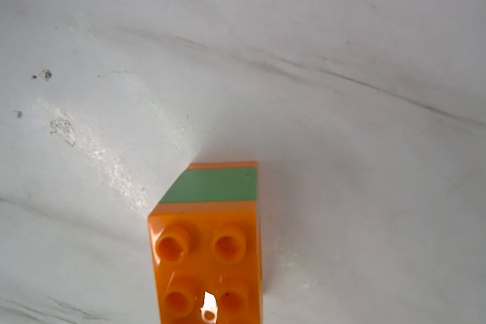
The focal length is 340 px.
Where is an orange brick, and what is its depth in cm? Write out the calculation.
Location: (209, 281)
Endpoints: (159, 311), (261, 301)
Size in pixels = √((261 − 159)² + (311 − 301)²) = 102 px
Real size ≈ 3.0 cm
Depth = focal length × real size ÷ size in pixels = 340 × 3.0 ÷ 102 = 10.0 cm
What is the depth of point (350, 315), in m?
0.162
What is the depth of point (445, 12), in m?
0.128
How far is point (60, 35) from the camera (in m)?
0.145
